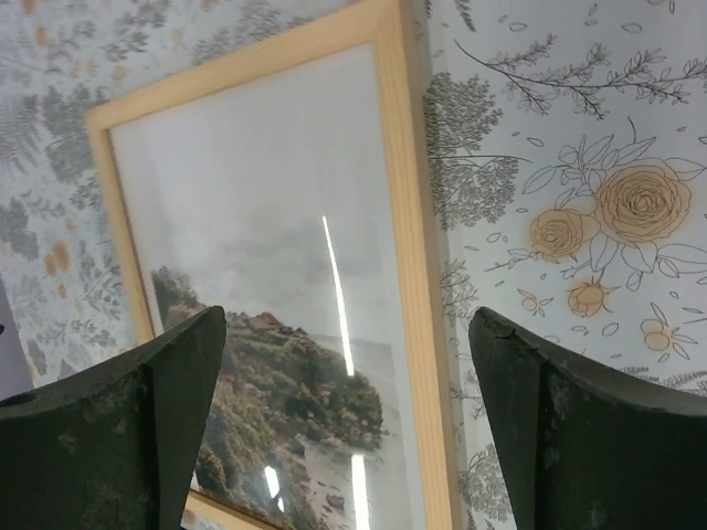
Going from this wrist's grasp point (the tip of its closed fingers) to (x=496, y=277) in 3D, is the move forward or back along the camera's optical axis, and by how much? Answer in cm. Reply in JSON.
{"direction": "forward", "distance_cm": 10.9}

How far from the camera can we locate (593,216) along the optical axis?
0.734 ft

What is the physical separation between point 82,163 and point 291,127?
0.981ft

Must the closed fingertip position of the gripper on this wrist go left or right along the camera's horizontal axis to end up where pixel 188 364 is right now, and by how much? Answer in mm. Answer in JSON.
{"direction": "left", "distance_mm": 42}

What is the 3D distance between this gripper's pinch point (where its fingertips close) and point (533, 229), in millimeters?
143

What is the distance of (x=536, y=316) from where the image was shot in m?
0.25

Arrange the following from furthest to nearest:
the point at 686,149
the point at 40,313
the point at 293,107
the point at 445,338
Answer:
1. the point at 40,313
2. the point at 293,107
3. the point at 445,338
4. the point at 686,149

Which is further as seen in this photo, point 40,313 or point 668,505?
point 40,313

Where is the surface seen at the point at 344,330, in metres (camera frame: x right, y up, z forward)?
(-0.006, -0.049, 0.329)

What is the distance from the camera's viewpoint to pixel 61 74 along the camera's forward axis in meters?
0.45

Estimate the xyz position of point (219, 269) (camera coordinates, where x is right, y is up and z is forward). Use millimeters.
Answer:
(-119, -3, 390)

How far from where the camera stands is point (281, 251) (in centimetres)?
34.4

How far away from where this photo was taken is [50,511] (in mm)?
67

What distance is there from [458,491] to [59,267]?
0.55 meters

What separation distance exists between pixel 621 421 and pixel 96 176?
1.704 feet

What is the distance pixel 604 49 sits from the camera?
0.20 metres

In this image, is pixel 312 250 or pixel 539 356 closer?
pixel 539 356

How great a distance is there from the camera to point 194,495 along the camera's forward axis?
1.628ft

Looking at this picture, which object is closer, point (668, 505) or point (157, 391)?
point (668, 505)

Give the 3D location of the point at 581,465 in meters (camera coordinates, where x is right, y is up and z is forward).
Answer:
(0.042, -0.037, 0.079)

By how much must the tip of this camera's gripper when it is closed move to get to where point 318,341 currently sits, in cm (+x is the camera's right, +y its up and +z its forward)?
(-2.4, -4.2, 19.7)

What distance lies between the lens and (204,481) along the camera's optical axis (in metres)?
0.48

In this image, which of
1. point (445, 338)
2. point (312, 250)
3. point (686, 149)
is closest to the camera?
point (686, 149)

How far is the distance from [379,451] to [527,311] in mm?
168

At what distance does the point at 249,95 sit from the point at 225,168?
6.3cm

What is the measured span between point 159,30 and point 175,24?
2.0 centimetres

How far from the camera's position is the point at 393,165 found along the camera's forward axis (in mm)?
268
